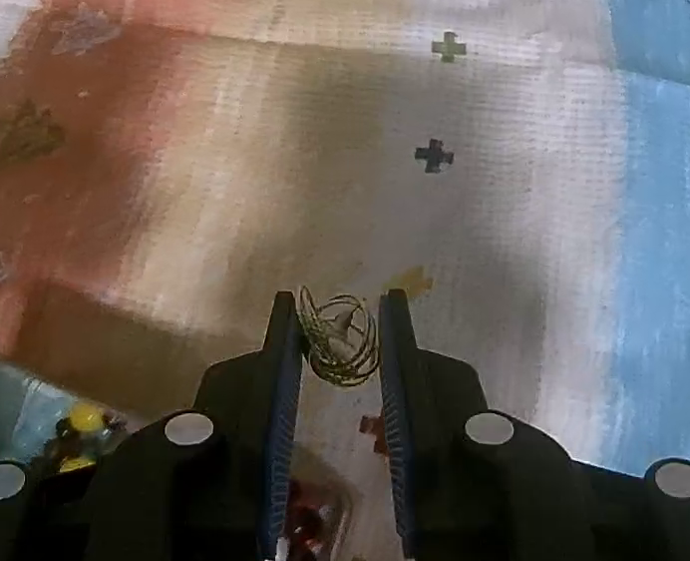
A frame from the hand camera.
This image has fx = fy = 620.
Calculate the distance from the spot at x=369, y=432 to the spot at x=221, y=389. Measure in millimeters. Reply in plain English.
The real-world distance between the spot at x=369, y=432 and the spot at x=221, y=389 is approximately 133 mm.
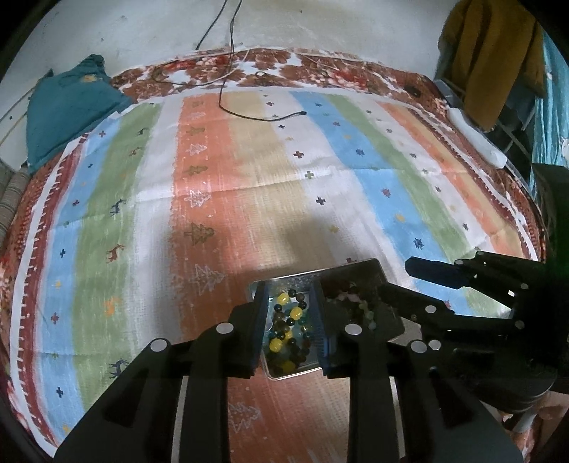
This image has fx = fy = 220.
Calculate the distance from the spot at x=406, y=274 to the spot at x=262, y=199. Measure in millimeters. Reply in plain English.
The real-world distance between the spot at x=406, y=274 and the spot at x=262, y=199 is approximately 242 mm.
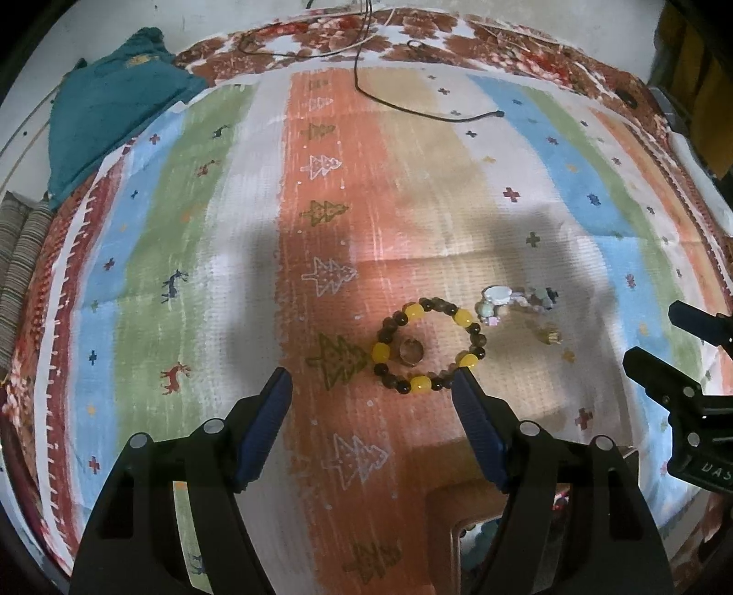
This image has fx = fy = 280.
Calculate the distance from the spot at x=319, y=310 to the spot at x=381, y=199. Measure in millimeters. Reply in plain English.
The real-world distance between the spot at x=319, y=310 and the spot at x=381, y=199 is approximately 118 mm.
